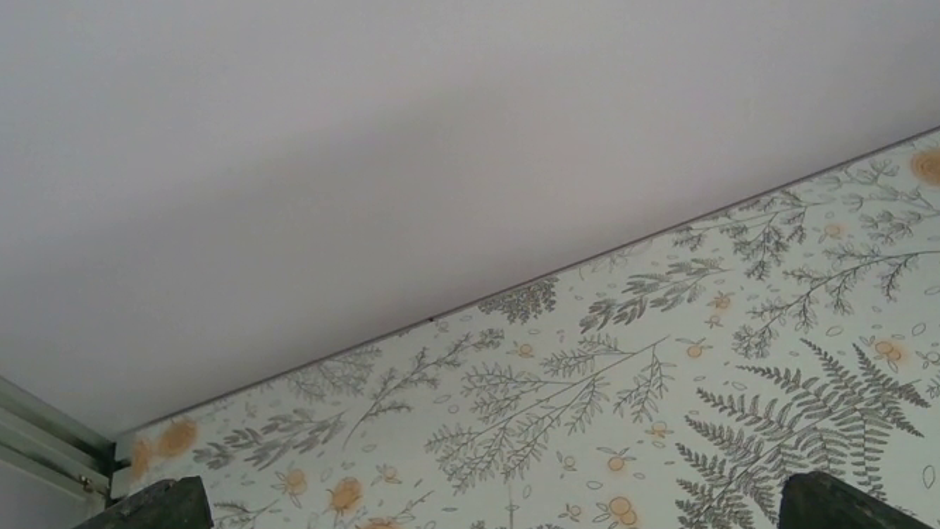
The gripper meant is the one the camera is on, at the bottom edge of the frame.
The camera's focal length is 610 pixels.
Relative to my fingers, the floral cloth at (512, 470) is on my right.
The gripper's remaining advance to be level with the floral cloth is 21 cm.
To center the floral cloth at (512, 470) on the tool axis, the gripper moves 2 cm right and 18 cm down.
